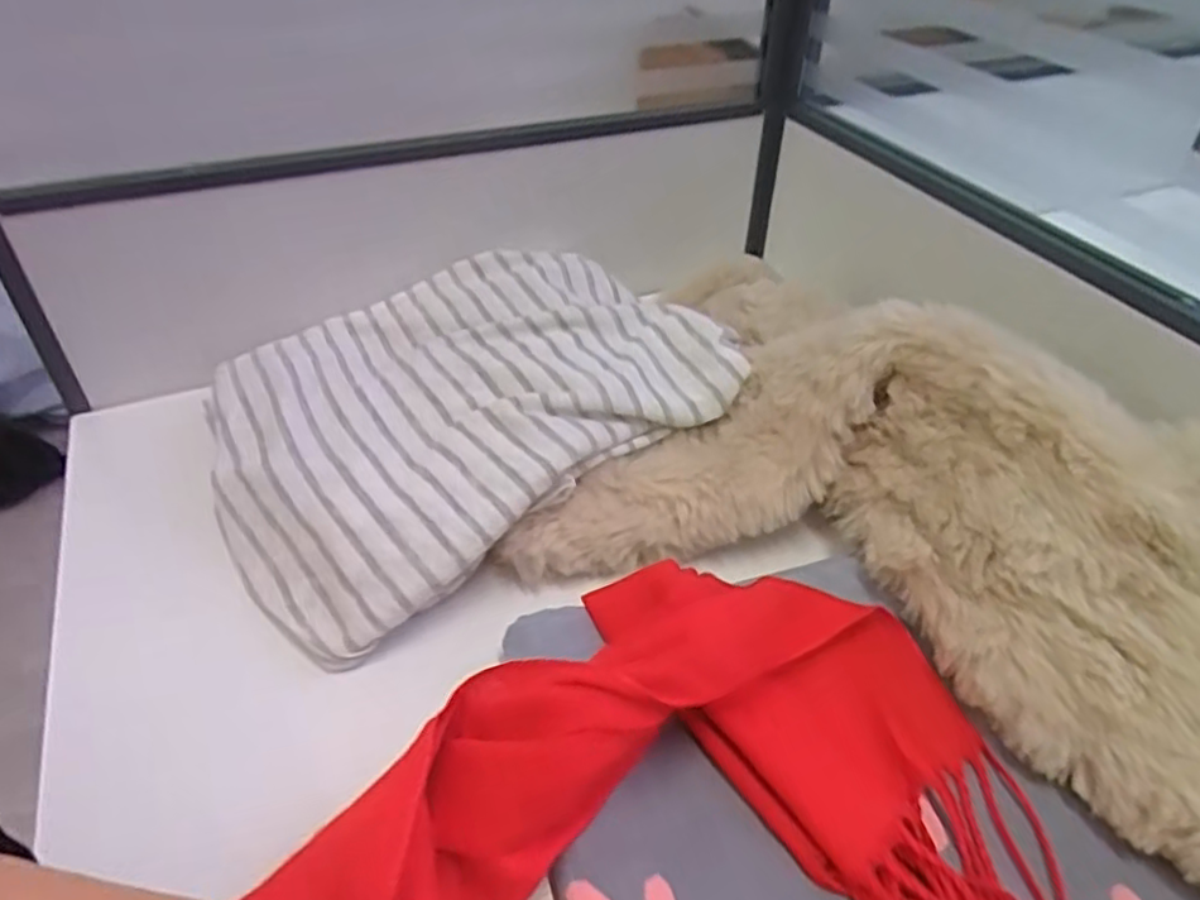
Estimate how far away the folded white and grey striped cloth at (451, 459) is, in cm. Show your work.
Edge pixels: (255, 604), (688, 308)
Actual size ≈ 29.4 cm
Size in pixels = sqrt((688 - 255)^2 + (604 - 308)^2) = 525 px
Focal length ≈ 800 px
Depth = focal length * actual size / size in pixels = 800 * 29.4 / 525 = 44.8 cm
